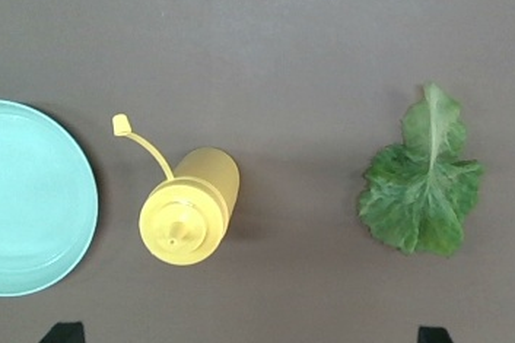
[request] Horizontal alignment with the yellow squeeze bottle located at (188, 206) requires moving which way, left or right?
[reply] left
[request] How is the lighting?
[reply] Soft and even, with faint shadows.
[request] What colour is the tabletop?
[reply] The tabletop is greyish brown.
[request] How far is the yellow squeeze bottle located at (188, 206) beyond where the jaws currently end, along the gripper axis? In cm, please. Number only.
[reply] 23.2
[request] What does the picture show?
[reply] A yellow squeeze bottle sits between a partly visible turquoise plate and a green leaf on a plain surface, with dark gripper tips at the bottom edge.
